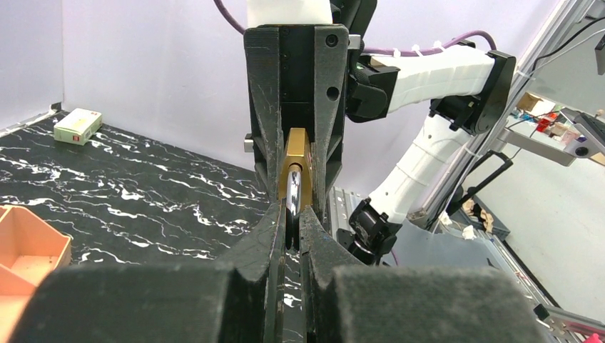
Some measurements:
Q1. Pixel (358, 94) — depth?
A: 68 cm
B: 14 cm
C: 149 cm
D: 31 cm
A1. D

Q2. Is pixel (271, 134) more in the foreground than pixel (573, 74)?
A: Yes
B: No
A2. A

Q3. Is pixel (188, 171) farther from the camera than pixel (518, 219), or is it the other way around?
A: pixel (188, 171)
B: pixel (518, 219)
A3. B

